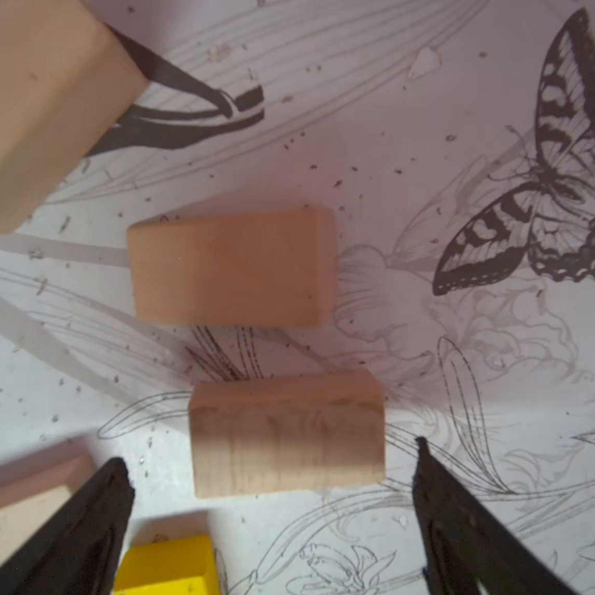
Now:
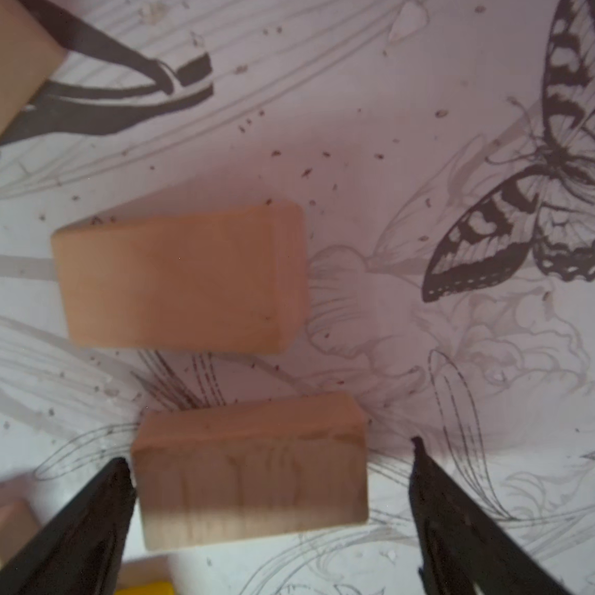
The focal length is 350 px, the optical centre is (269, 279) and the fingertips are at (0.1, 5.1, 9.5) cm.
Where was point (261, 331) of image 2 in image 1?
[304, 308]
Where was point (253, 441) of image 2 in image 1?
[290, 404]
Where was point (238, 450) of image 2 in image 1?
[277, 412]
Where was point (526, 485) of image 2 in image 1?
[522, 461]
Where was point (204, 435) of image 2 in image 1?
[249, 398]
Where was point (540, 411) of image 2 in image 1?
[535, 395]
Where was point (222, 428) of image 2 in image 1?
[263, 394]
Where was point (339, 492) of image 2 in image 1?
[360, 453]
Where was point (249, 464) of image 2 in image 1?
[286, 425]
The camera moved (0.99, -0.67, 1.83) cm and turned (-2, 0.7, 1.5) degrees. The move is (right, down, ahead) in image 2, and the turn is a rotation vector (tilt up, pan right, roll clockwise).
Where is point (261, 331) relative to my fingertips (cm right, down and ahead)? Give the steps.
Same point in image 1: (304, 308)
Lens distortion: small
Corrected for the turn = (304, 308) rotated by (2, -0.7, -1.5) degrees = (300, 295)
Disparity in x = 300 − 261 = 39 px
Pixels from centre = 300 − 269 = 31 px
Depth = (focal length × move right − pixels from centre × move ahead) ÷ disparity = (350 × 0.99 − 31 × 1.83) ÷ 39 = (346.5 − 56.73) ÷ 39 = 289.77 ÷ 39 = 7.4 cm
Right of the camera = (x − centre x) × depth ÷ focal length = (261 − 269) × 7.4 ÷ 350 = -0.2 cm
Down from the camera = (y − centre y) × depth ÷ focal length = (331 − 279) × 7.4 ÷ 350 = 1.1 cm
From the fingertips = (right, down, depth) − fingertips = (-0.2, 1.1, 7.4) − (0.1, 5.1, 9.5) = (-0.3, -4.0, -2.1) cm
Between the fingers? no
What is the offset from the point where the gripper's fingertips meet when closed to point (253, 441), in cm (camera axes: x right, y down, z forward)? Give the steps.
Same point in image 1: (290, 404)
Lens distortion: small
Corrected for the turn = (290, 404) rotated by (2, -0.7, -1.5) degrees = (289, 390)
Disparity in y = 390 − 441 = -51 px
Pixels from centre = 390 − 279 = 111 px
Depth = (focal length × move down − pixels from centre × move ahead) ÷ disparity = (350 × (-0.67) − 111 × 1.83) ÷ (-51) = (-234.5 − 203.13) ÷ (-51) = -437.63 ÷ (-51) = 8.6 cm
Right of the camera ≈ -0.4 cm
Down from the camera ≈ 3.7 cm
From the fingertips = (right, down, depth) − fingertips = (-0.4, 3.7, 8.6) − (0.1, 5.1, 9.5) = (-0.5, -1.4, -0.9) cm
Between the fingers? maybe
